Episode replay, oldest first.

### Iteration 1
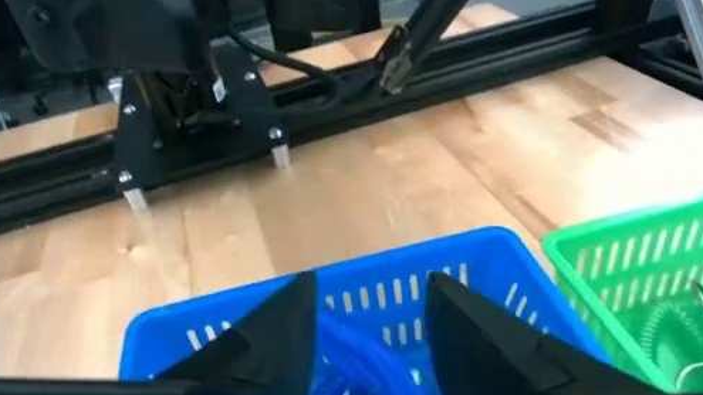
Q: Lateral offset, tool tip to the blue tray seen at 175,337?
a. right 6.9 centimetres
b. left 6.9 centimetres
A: b.

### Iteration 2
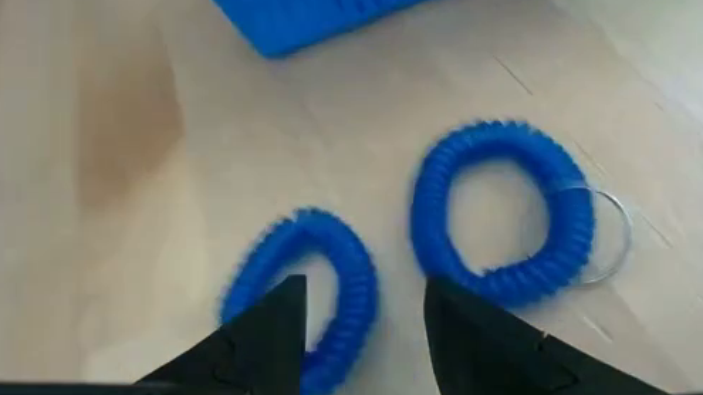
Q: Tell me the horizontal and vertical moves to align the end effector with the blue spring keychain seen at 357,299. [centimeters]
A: left 0.2 centimetres and down 0.5 centimetres

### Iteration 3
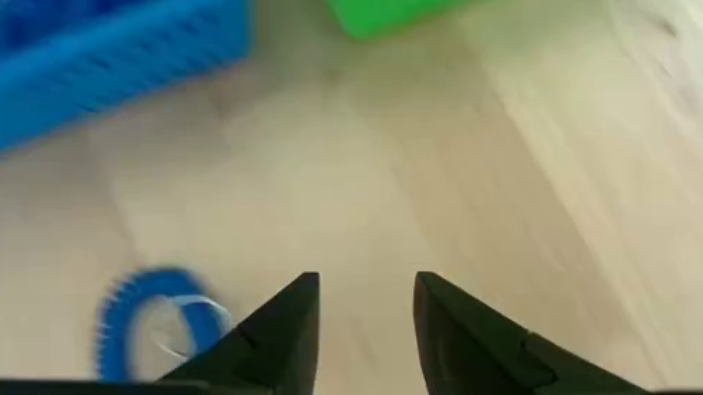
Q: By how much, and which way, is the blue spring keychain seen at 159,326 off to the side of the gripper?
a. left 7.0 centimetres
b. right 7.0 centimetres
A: a.

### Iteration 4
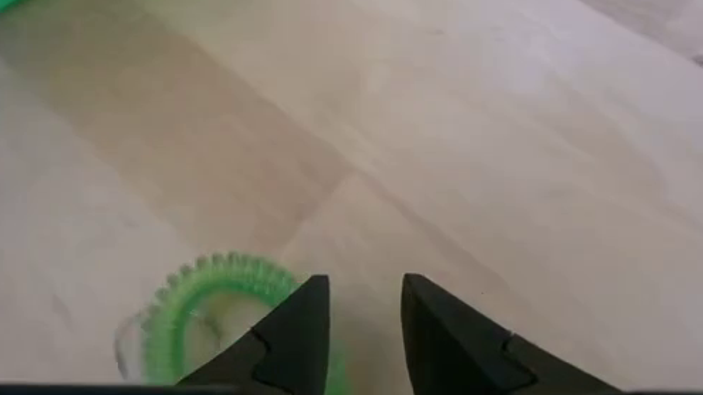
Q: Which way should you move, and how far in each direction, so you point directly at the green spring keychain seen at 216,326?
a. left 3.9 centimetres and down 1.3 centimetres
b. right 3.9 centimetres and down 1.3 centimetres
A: a.
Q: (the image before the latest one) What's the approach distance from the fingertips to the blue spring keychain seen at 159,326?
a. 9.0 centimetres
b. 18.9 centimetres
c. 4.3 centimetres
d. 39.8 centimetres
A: c.
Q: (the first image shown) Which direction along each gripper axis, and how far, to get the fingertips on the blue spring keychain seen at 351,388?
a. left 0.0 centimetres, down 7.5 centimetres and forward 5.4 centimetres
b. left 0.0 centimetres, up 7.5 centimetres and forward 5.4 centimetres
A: a.
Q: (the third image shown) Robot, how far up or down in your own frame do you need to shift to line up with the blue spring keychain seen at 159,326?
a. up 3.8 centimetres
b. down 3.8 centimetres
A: b.
